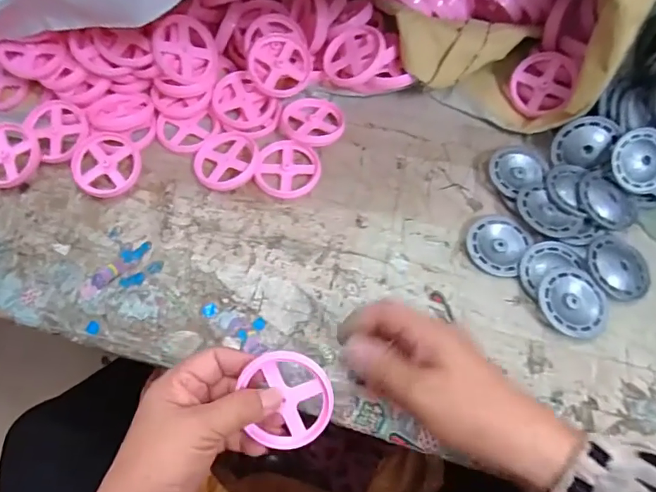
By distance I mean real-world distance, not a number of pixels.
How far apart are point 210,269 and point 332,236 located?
0.379 feet

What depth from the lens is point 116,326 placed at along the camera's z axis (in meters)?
0.378

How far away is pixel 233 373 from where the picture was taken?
313mm

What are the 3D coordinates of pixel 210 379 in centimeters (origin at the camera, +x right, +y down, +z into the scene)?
(-7.9, 8.9, 30.4)

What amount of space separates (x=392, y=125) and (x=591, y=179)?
19.5 centimetres

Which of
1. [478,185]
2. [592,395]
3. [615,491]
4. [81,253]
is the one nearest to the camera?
[615,491]

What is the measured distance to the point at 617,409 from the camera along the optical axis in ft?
1.186

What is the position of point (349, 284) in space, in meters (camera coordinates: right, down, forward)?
(0.018, 0.034, 0.404)

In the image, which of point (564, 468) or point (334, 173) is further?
point (334, 173)

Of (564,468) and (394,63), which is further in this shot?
(394,63)

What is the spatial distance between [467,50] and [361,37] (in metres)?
0.111

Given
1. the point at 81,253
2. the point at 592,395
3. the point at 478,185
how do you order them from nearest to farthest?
the point at 592,395, the point at 81,253, the point at 478,185

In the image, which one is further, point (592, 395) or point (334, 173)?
point (334, 173)

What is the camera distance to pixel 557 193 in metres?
0.442

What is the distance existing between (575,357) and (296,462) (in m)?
0.427

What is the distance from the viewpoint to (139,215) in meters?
0.433

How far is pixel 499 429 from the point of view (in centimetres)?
25.5

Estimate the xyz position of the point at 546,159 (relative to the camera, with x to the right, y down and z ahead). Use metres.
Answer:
(0.215, -0.085, 0.471)

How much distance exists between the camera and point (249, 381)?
0.997 ft

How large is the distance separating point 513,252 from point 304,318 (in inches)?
7.64

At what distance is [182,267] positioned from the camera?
407 millimetres

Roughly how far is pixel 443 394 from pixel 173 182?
0.326m

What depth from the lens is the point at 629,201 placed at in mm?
443
